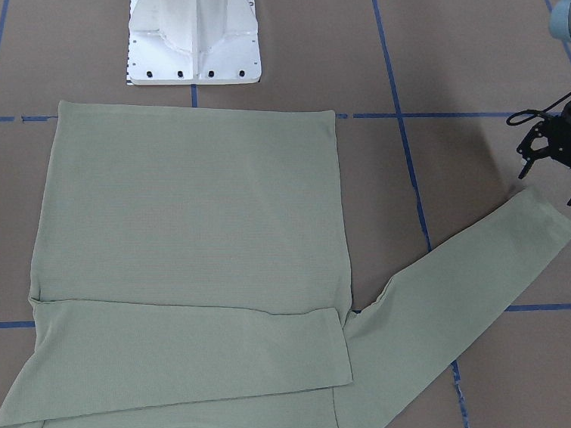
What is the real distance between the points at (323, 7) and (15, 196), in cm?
75.4
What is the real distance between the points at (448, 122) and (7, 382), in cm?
91.1
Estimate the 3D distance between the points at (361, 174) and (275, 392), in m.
0.431
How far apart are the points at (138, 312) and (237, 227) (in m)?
0.222
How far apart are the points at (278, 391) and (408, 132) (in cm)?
56.2
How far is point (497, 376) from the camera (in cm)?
81.4
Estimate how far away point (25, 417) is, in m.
0.748
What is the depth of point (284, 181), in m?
0.941
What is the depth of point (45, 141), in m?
0.963
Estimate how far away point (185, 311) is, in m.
0.829
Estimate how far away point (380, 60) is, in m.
1.078
